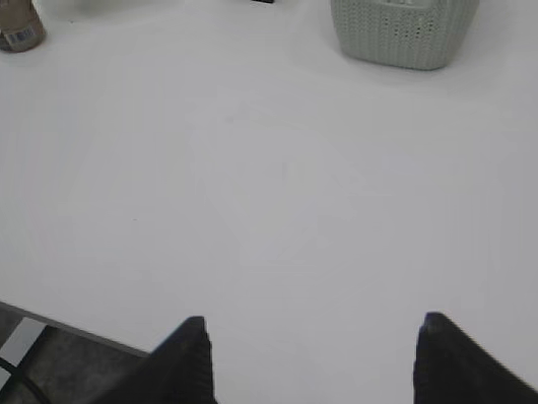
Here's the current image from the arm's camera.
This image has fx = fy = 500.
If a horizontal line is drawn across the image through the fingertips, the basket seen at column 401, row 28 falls above it.
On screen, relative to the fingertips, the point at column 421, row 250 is higher.
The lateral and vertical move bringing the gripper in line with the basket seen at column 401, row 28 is 0.09 meters to the right and 0.05 meters up.
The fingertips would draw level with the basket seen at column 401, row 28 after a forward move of 0.41 meters.
